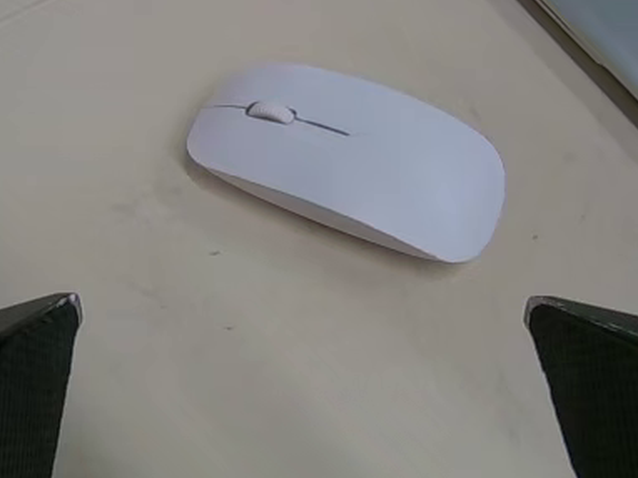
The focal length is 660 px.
### How far does the white mouse lie from the point of view of this shot?
223 mm

### What is the true length of the white mouse, not its size in pixels?
106 mm

